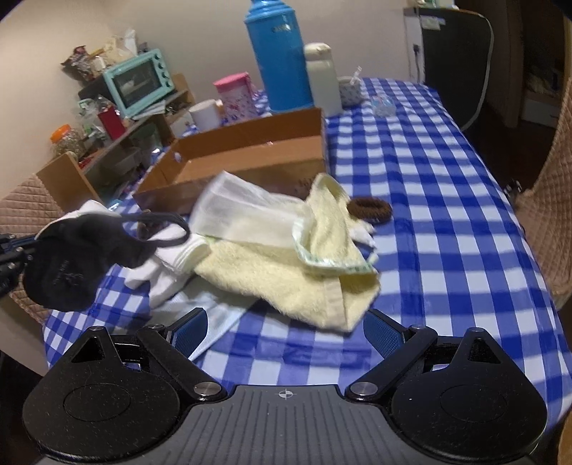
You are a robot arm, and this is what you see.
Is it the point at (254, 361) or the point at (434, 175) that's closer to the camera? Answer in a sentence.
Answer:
Measured from the camera, the closer of the point at (254, 361) and the point at (434, 175) is the point at (254, 361).
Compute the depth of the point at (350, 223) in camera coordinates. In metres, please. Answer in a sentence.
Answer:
The distance from the camera to the point at (350, 223) is 0.323 metres.
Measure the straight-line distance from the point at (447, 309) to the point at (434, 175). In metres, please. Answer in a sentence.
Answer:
In the real scene, the point at (447, 309) and the point at (434, 175) are separated by 0.236 metres, point to point.
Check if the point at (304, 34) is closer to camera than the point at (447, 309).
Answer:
No
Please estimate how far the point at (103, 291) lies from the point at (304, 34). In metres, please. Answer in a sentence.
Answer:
The segment joining the point at (103, 291) and the point at (304, 34) has a length of 1.324 metres.
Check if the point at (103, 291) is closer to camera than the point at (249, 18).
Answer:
Yes
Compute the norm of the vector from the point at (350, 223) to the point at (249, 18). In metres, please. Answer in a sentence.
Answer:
A straight line from the point at (350, 223) to the point at (249, 18) would be 0.542 metres long.
